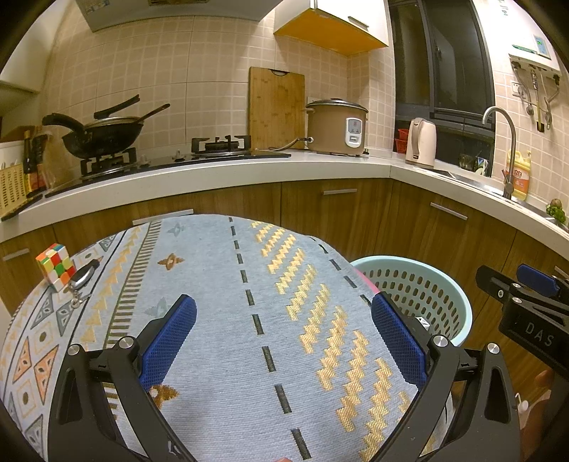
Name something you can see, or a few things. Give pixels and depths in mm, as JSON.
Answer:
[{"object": "patterned tabletop", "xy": [221, 284], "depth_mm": 250}]

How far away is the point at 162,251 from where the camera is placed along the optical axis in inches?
12.30

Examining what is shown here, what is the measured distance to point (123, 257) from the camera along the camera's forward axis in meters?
0.29

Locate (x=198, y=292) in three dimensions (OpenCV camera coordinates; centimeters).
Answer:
(-10.0, 6.7, 23.6)

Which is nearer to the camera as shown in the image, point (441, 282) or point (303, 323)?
point (303, 323)

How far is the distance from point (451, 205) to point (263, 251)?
1.970ft

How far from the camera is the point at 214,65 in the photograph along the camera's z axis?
0.76m

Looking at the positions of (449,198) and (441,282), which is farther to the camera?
(449,198)

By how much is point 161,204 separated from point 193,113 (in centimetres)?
65.2

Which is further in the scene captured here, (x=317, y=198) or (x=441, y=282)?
(x=317, y=198)

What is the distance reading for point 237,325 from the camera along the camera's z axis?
19.5 cm

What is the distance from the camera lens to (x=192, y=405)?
0.386 ft

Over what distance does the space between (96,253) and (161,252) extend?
0.15 m

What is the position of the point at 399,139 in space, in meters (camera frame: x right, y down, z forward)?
(0.727, -0.601, 1.146)

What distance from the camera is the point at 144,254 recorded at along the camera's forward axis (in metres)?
0.30

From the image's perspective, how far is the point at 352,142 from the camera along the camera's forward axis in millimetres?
788

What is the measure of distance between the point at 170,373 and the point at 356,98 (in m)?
1.44

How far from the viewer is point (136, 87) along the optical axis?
0.63m
